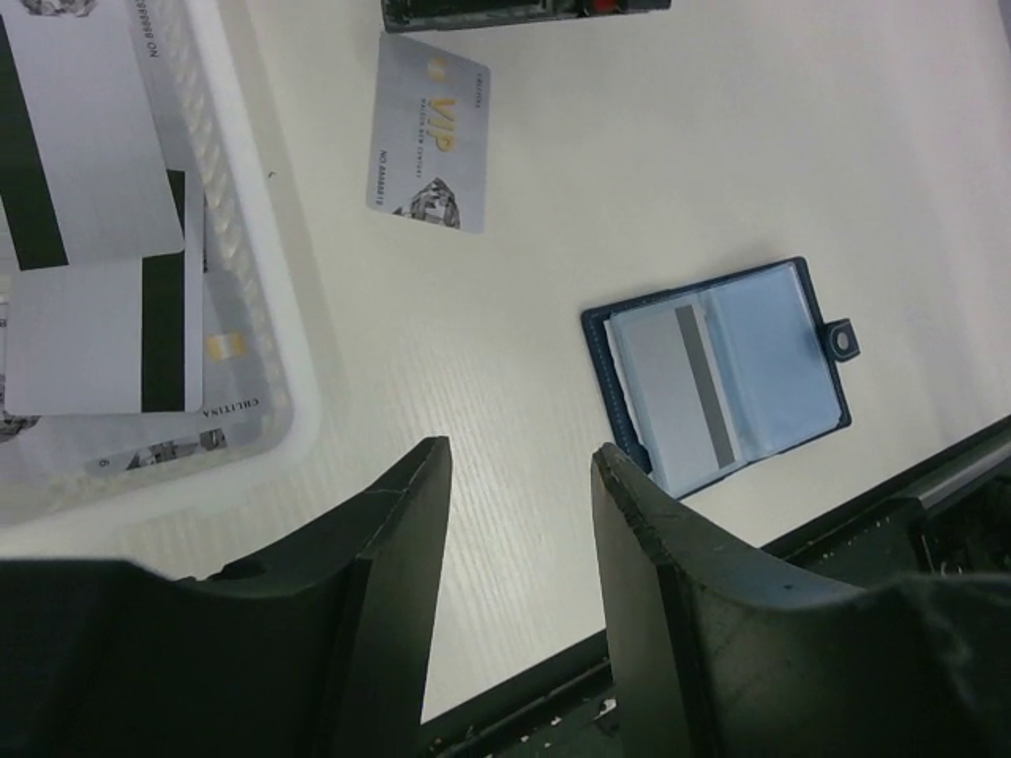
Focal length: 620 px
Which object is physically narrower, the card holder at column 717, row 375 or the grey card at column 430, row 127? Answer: The grey card.
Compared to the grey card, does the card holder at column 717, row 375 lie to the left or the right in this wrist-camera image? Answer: Right.
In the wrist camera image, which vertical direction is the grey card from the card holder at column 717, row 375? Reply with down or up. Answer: Up.
